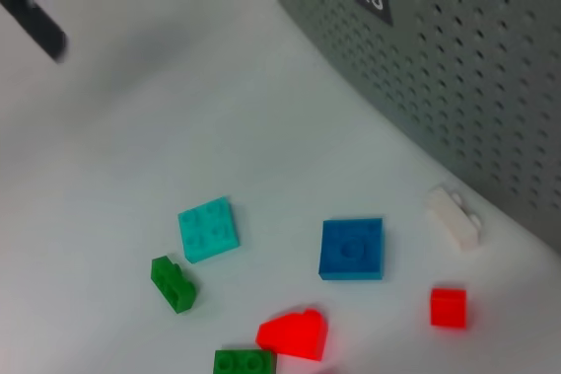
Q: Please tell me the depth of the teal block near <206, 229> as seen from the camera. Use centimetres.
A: 35.2
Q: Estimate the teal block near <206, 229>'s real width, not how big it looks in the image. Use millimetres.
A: 33
